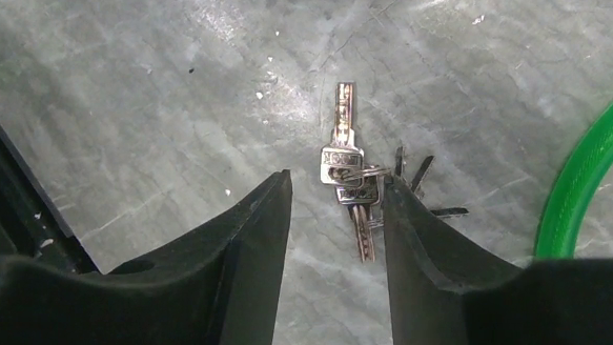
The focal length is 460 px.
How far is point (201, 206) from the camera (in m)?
0.199
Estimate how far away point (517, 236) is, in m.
0.174
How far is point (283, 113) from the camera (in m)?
0.185
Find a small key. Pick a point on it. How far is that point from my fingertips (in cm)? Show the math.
Where the fingertips would meet: at (334, 183), depth ≈ 14.9 cm
Small key: at (342, 155), depth ≈ 18.1 cm
Ahead = object depth - fingertip depth = 18.1 - 14.9 = 3.2 cm
Right of the fingertips ≈ 0.2 cm
Down from the fingertips ≈ -0.7 cm
Total distance = √(ahead² + right² + down²) = √(3.2² + 0.2² + (-0.7)²) = 3.3 cm
